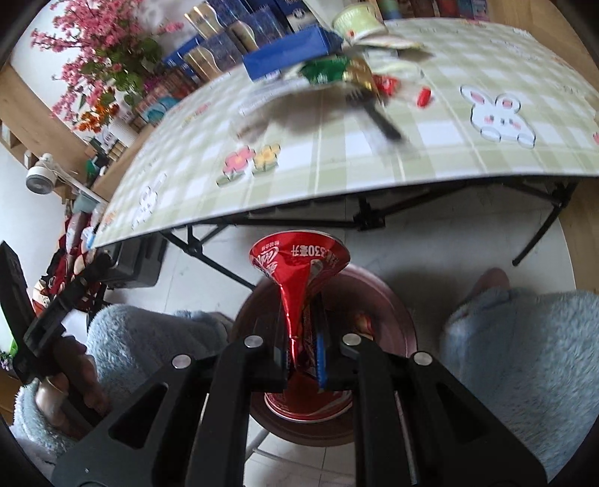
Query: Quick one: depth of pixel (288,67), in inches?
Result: 9.2 inches, roughly.
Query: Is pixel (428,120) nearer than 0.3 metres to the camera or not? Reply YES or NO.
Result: YES.
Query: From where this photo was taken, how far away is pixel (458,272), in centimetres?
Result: It's roughly 51.1 centimetres from the lens.
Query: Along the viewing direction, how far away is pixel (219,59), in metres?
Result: Somewhere near 0.634 metres.
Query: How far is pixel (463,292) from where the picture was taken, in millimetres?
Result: About 482 millimetres.
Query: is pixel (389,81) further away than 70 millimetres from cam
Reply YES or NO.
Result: YES.
